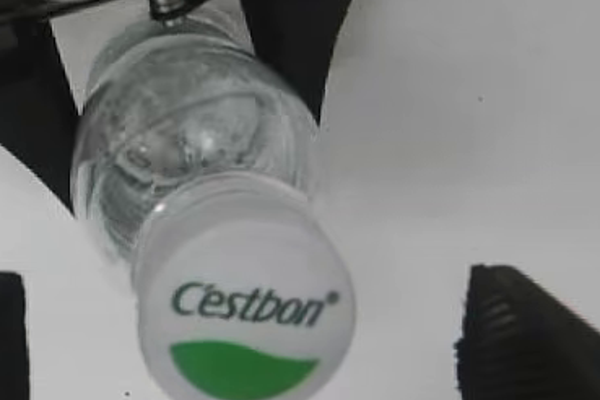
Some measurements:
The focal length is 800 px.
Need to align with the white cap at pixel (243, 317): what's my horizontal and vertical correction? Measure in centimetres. 0.1 cm to the left; 0.8 cm up
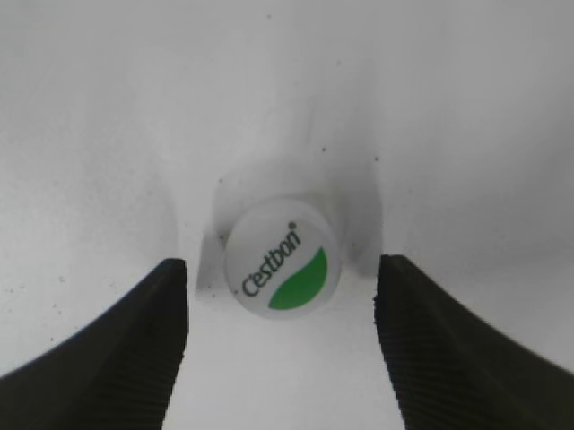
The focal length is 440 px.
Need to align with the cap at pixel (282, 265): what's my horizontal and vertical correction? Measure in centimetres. 0.1 cm to the left; 1.4 cm up
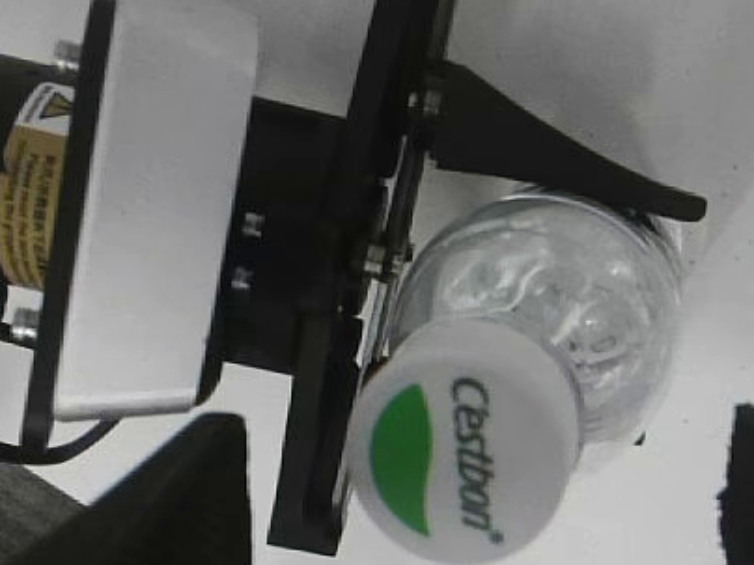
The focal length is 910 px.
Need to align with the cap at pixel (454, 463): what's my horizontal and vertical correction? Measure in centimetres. 0.5 cm to the left; 0.1 cm up
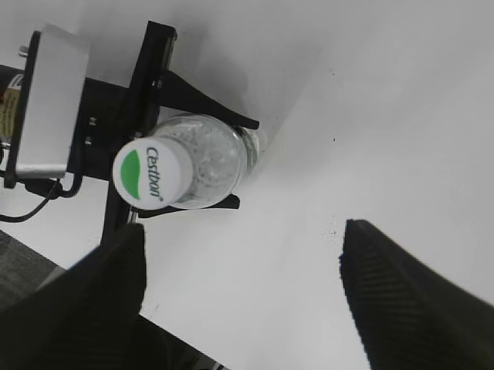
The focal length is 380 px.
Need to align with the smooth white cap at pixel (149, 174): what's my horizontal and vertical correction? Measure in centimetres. 3.9 cm to the left; 0.7 cm up
